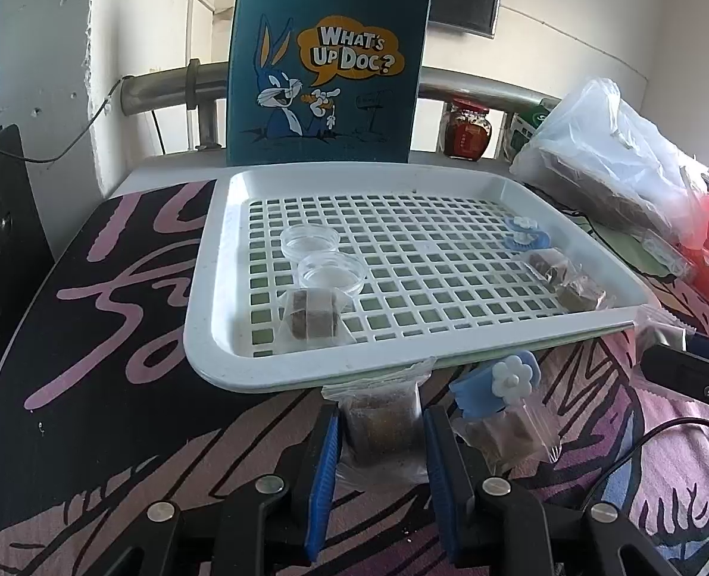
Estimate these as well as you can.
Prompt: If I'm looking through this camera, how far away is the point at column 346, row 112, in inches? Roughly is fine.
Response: 18

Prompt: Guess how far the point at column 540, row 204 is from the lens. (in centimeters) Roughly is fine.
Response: 33

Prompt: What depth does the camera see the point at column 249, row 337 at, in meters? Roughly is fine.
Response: 0.18

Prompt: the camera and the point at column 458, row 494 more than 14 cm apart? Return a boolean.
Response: false

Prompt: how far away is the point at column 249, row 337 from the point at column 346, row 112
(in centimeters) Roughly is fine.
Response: 38

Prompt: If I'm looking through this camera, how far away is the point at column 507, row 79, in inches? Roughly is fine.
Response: 60

